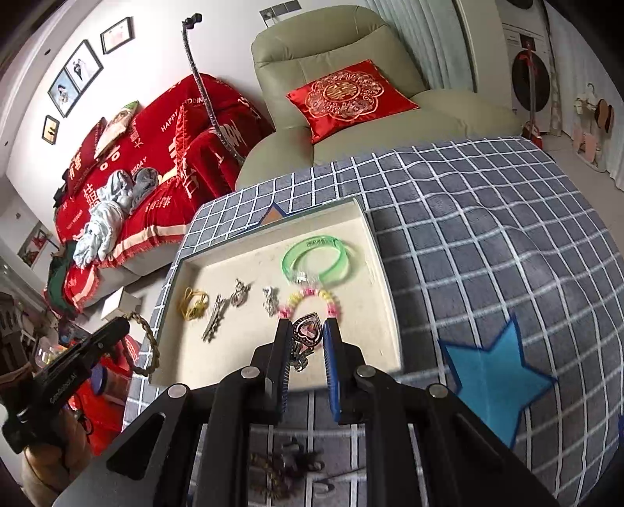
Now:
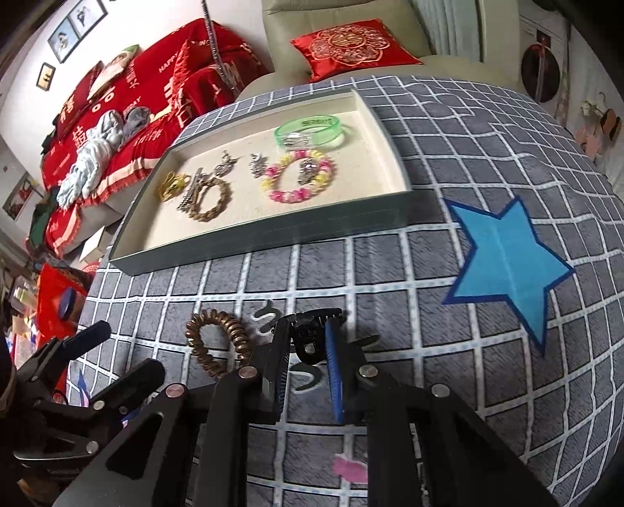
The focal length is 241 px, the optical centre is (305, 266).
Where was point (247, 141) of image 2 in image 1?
[257, 258]
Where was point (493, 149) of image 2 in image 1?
[496, 252]
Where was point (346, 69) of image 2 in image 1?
[344, 126]
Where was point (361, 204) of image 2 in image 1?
hidden
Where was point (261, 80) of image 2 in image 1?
[262, 144]
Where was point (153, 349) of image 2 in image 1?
hidden
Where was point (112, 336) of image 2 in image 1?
hidden
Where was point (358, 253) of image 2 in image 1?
hidden
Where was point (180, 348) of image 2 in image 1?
hidden
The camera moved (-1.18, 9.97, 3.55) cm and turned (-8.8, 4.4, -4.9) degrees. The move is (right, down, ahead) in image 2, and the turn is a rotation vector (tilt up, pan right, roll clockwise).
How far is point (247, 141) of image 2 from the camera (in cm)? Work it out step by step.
In image 1: (257, 258)
Lens distortion: too large to triangulate
Depth ≈ 28.3 cm
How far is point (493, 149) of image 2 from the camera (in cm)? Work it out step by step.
In image 1: (496, 252)
Lens distortion: too large to triangulate
Depth ≈ 17.7 cm
